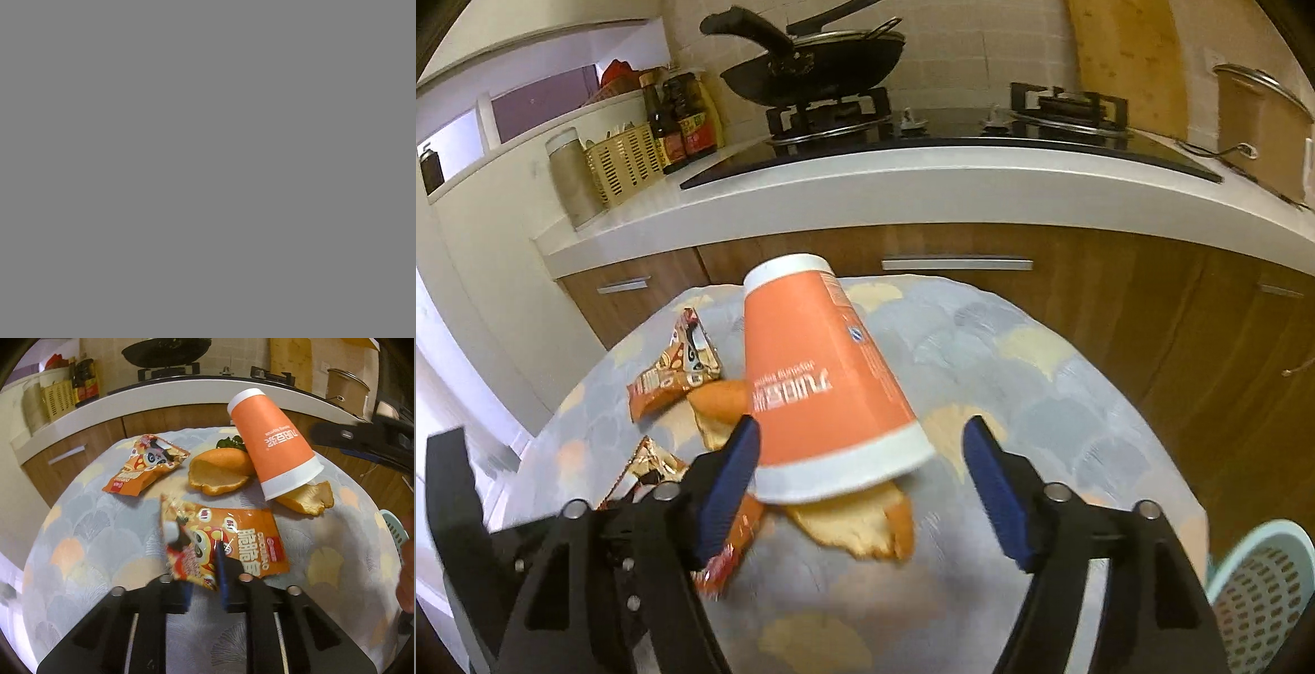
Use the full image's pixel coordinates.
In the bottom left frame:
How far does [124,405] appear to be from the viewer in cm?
22.7

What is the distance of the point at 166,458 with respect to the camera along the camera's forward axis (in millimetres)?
192

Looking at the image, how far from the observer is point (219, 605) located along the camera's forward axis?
10.2 centimetres

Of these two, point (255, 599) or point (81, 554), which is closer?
point (255, 599)

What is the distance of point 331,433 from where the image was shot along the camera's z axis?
79 mm

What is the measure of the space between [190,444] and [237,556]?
0.630 ft

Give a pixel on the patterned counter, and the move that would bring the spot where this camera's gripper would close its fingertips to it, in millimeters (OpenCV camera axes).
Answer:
[103, 534], offset (-104, -9, 6)

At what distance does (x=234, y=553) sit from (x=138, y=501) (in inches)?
4.56

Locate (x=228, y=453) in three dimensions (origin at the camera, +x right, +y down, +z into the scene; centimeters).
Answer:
(2.2, -5.6, 15.4)

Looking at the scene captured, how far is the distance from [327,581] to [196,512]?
0.144 meters

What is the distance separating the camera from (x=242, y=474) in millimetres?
163

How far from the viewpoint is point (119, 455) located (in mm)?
222

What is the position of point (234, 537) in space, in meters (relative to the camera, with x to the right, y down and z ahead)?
(0.023, 0.023, 0.128)

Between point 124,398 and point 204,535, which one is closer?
point 204,535

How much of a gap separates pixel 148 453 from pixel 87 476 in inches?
4.23

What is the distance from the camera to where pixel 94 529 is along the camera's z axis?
139 mm

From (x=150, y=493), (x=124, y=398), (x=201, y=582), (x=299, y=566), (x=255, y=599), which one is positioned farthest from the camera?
(x=124, y=398)

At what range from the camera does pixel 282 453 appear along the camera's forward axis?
5.17 inches
